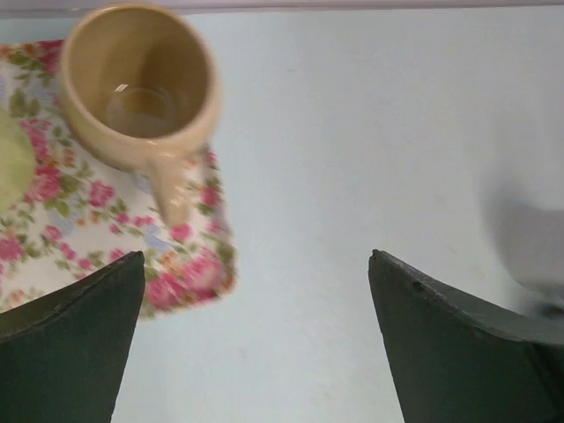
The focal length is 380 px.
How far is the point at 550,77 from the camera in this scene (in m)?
0.448

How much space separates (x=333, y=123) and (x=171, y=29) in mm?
172

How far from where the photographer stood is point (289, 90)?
1.115 feet

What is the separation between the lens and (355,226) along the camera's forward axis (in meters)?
0.351

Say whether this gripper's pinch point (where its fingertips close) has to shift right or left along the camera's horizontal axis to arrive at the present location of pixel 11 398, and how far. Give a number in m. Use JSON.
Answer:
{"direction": "left", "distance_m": 0.040}

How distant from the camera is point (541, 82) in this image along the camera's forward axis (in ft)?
1.453

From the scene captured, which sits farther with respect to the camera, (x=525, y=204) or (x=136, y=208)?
(x=525, y=204)

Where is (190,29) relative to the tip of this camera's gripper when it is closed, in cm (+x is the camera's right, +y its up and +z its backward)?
(-4.5, 12.8, -7.4)

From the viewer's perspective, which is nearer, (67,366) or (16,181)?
(67,366)

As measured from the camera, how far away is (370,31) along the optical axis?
37.3 centimetres

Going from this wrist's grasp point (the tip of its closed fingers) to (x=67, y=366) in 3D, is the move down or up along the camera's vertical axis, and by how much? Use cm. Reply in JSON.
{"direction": "down", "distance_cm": 1.7}

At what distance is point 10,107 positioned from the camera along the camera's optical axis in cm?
26.3

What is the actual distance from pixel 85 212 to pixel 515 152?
1.411 feet

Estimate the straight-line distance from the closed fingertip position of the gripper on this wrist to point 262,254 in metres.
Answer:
0.172

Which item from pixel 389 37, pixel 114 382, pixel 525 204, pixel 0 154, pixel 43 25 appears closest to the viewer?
pixel 114 382

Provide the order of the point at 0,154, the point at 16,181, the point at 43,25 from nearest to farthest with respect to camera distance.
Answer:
the point at 0,154 < the point at 16,181 < the point at 43,25

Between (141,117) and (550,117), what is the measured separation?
0.441m

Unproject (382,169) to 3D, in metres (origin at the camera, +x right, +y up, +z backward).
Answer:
(0.094, 0.040, -0.365)

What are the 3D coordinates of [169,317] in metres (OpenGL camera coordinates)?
(-0.088, -0.083, -0.292)

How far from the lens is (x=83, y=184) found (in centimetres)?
27.5

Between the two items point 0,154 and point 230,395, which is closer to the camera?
point 0,154

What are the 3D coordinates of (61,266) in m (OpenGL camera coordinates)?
(-0.161, -0.040, -0.266)

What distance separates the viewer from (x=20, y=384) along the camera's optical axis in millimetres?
69

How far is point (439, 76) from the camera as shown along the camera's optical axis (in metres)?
0.396

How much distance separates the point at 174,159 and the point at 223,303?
0.136 meters

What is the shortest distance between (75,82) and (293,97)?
18.5 centimetres

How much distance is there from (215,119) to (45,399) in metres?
0.199
